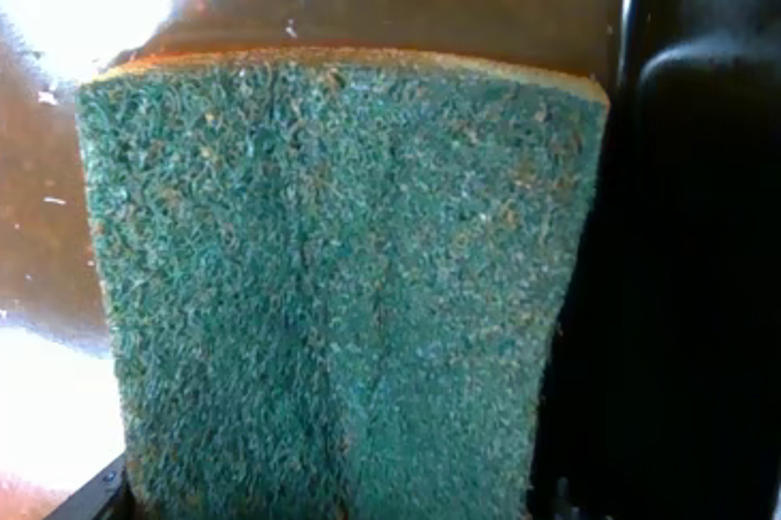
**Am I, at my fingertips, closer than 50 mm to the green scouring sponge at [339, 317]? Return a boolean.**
True

